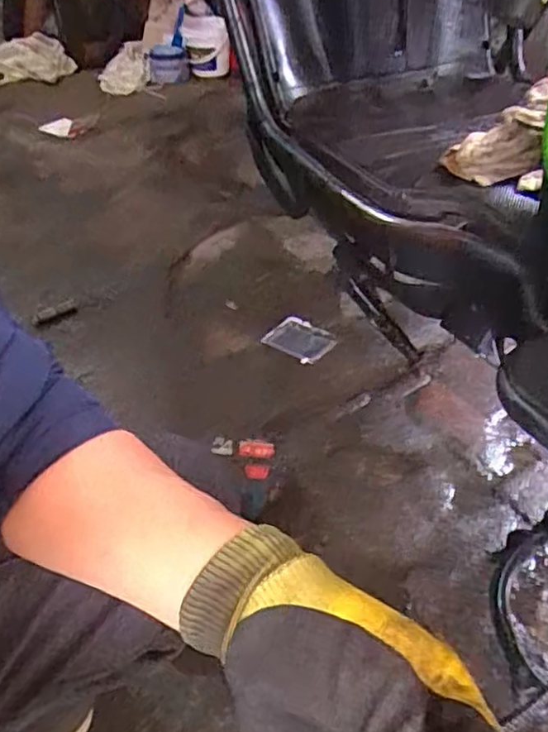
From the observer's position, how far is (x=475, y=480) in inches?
34.73

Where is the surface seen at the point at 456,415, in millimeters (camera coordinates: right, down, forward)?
(276, 74, 964)

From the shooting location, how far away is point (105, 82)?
6.748 feet

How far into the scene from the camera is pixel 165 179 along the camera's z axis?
1.597 meters

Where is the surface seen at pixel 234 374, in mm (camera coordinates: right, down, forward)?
(-64, 13, 1056)

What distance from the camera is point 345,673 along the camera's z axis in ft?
0.854

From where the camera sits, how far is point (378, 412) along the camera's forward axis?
3.207 ft

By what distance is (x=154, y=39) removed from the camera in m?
2.296

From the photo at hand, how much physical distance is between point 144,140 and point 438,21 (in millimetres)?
923

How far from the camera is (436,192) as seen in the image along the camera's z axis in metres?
0.682

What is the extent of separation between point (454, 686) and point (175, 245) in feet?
3.992

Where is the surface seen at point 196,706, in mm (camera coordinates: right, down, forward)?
(-77, 338, 659)

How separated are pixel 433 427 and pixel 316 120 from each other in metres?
0.478

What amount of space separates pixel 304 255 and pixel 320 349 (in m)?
0.332

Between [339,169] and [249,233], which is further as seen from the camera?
[249,233]

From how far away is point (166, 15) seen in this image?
226.4cm

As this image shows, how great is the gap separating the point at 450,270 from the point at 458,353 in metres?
0.452

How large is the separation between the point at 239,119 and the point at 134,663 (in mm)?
1605

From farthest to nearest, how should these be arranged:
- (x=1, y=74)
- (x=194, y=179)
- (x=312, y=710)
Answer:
1. (x=1, y=74)
2. (x=194, y=179)
3. (x=312, y=710)

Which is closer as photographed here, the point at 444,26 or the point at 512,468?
the point at 512,468

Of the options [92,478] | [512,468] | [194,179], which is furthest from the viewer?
[194,179]

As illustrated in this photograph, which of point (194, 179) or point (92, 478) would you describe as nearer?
point (92, 478)

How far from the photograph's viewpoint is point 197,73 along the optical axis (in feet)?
6.907
